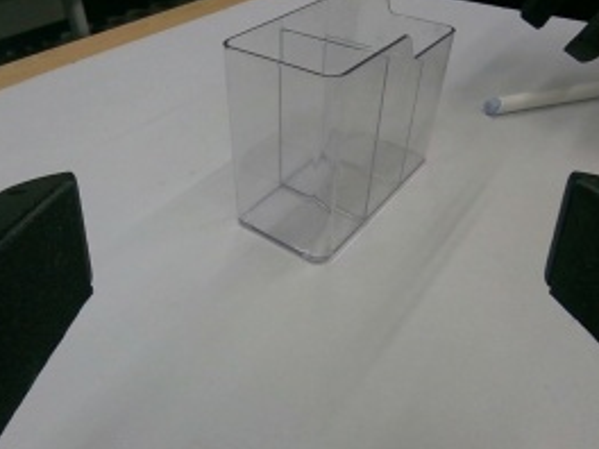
Query: Which of the surface at 314,7 and the box at pixel 334,128 is at the greater distance from the camera?
Result: The surface at 314,7
Query: Between the surface at 382,259 and the pen at pixel 566,94, which is nearer the lens?
Result: The surface at 382,259
Query: At what distance from the camera does the surface at 284,3 appear? Roughly is fine.
Result: Around 606 mm
Query: Tell me if the surface at 534,289 is farther away than the surface at 348,123. Write 1 for yes and 0 for no.
Result: 1
Query: What's the depth of the surface at 162,259 in this frame? Roughly is fine.
Result: Around 260 mm
Query: Is the surface at 557,323 more than 100 mm from where the picture was taken? Write 1 for yes and 0 for no.
Result: 1
Query: The box at pixel 334,128 and the pen at pixel 566,94: distance? Roughly is fine.
Result: Around 276 mm
